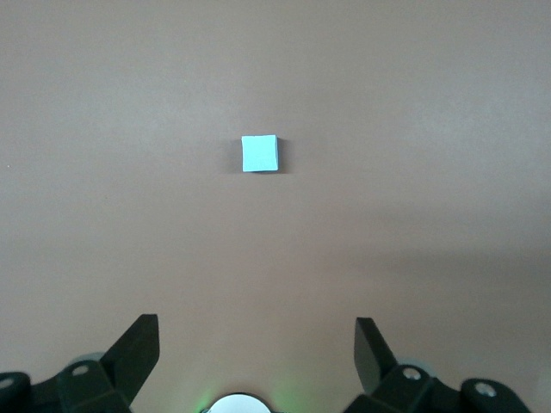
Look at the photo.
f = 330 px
(1) Verify: width of the light blue block > 5 inches?
Solution: No
